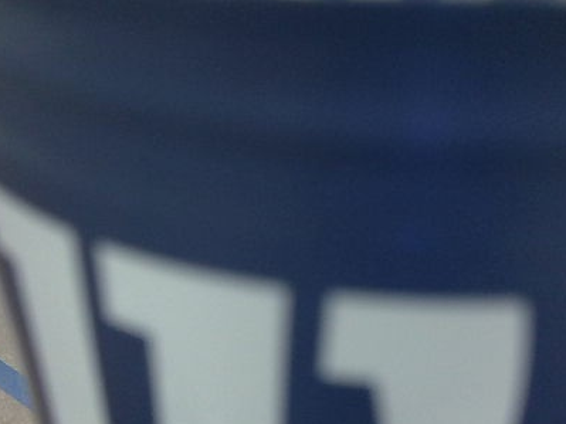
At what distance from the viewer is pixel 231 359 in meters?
0.142

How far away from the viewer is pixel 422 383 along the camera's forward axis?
0.151 metres

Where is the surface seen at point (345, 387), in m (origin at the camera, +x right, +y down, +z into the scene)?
(0.014, 0.039, 0.145)

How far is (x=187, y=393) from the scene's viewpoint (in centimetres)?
14.3

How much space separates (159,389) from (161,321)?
1.5 cm

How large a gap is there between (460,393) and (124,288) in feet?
0.273

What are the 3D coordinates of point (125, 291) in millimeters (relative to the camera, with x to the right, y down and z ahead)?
(-38, 19, 155)

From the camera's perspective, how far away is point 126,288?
155 mm

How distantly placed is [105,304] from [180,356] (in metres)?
0.024

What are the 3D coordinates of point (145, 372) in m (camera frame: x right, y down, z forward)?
(-0.032, 0.037, 0.148)

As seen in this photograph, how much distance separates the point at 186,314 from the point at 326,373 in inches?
1.34

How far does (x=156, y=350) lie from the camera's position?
0.147 meters

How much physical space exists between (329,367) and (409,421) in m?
0.022

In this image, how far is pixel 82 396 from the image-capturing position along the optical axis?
15.4cm

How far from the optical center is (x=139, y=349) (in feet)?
0.492

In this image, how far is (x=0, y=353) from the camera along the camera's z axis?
0.271m

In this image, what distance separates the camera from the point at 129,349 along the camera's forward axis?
0.497 ft
